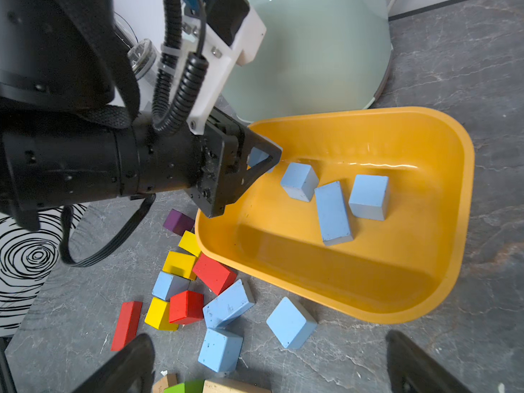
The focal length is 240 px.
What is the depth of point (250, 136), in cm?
19.4
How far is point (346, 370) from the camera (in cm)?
20.4
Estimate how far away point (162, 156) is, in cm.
16.4
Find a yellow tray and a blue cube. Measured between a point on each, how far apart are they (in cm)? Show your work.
Yellow tray: at (384, 277), depth ≈ 21.5 cm
Blue cube: at (367, 201), depth ≈ 22.0 cm
Offset across the image ≈ 6.5 cm
Depth offset = 22.0 − 21.5 = 0.5 cm
Distance = √(offset across the image² + depth offset²) = √(6.5² + 0.5²) = 6.5 cm
